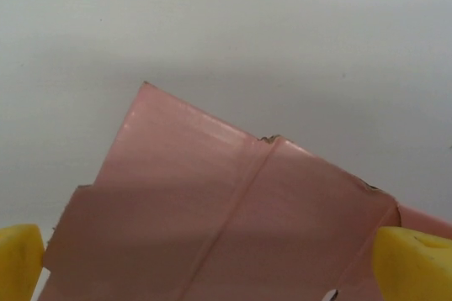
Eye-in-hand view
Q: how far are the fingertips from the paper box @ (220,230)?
0.6 centimeters from the fingertips.
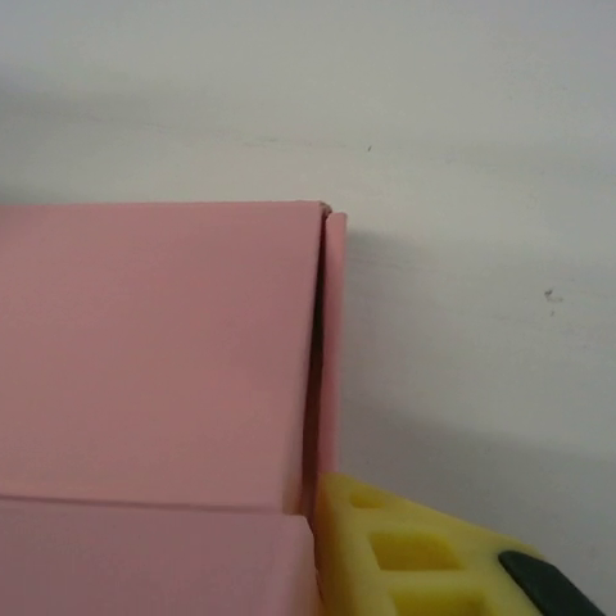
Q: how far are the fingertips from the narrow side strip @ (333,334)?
7.4 centimeters from the fingertips.
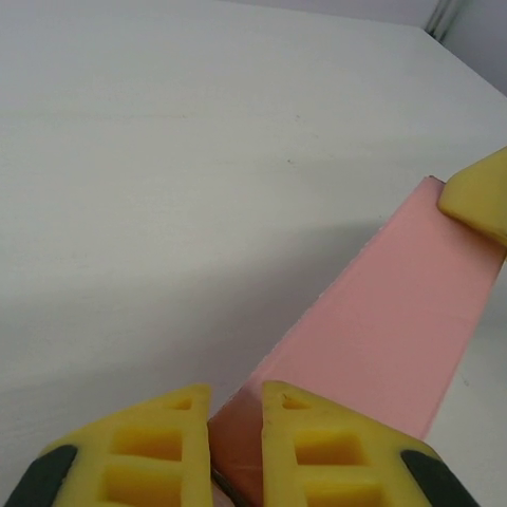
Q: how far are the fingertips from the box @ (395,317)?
5.9 centimeters from the fingertips.
